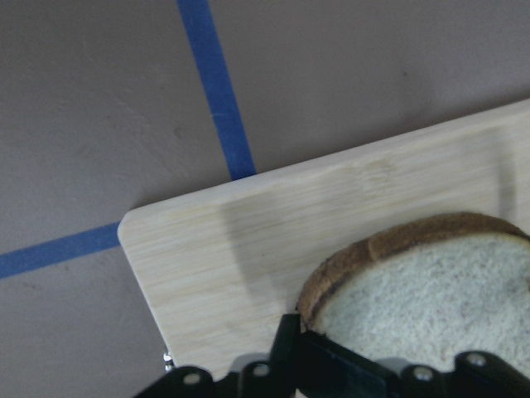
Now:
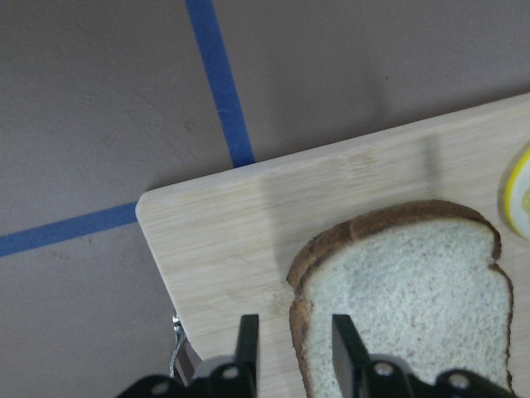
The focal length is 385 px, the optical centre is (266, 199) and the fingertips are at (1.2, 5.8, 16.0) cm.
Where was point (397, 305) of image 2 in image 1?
[424, 336]
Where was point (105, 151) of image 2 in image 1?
[83, 164]
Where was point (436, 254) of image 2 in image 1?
[470, 275]
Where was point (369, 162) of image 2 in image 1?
[389, 170]
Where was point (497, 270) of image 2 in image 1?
out of view
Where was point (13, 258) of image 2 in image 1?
out of view
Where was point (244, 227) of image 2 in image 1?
[245, 249]
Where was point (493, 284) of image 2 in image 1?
out of view
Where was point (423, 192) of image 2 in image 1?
[452, 204]
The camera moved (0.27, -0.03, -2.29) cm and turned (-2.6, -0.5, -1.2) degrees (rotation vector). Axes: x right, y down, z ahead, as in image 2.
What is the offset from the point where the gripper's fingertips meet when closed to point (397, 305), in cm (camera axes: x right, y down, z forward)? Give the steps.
In image 1: (424, 336)
Lens distortion: small
With the camera's turn undone = (424, 336) rotated by (2.6, 0.5, 1.2) degrees = (423, 320)
Disparity in x = 423 - 397 = 26 px
Pixels from centre = 423 - 266 = 157 px
Depth = (focal length * move right - pixels from centre * move ahead) / disparity = (385 * 0.27 - 157 * (-2.29)) / 26 = (103.95 - (-359.53)) / 26 = 463.48 / 26 = 17.8 cm
Right of the camera = (x - centre x) * depth / focal length = (397 - 266) * 17.8 / 385 = 6.1 cm
Down from the camera = (y - centre y) * depth / focal length = (305 - 199) * 17.8 / 385 = 4.9 cm
Offset = (right, down, depth) - fingertips = (6.1, 4.9, 17.8) - (1.2, 5.8, 16.0) = (4.9, -0.9, 1.8) cm
Between the fingers? no
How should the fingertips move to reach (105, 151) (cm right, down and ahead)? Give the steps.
In image 1: (83, 164)
Lens distortion: small
With the camera's turn undone = (83, 164) rotated by (2.6, 0.5, 1.2) degrees = (87, 143)
Disparity in x = 87 - 105 = -18 px
Pixels from centre = 87 - 266 = -179 px
Depth = (focal length * move right - pixels from centre * move ahead) / disparity = (385 * 0.27 - (-179) * (-2.29)) / (-18) = (103.95 - 409.91) / (-18) = -305.96 / (-18) = 17.0 cm
Right of the camera = (x - centre x) * depth / focal length = (105 - 266) * 17.0 / 385 = -7.1 cm
Down from the camera = (y - centre y) * depth / focal length = (151 - 199) * 17.0 / 385 = -2.1 cm
Offset = (right, down, depth) - fingertips = (-7.1, -2.1, 17.0) - (1.2, 5.8, 16.0) = (-8.3, -7.9, 1.0) cm
Between the fingers? no
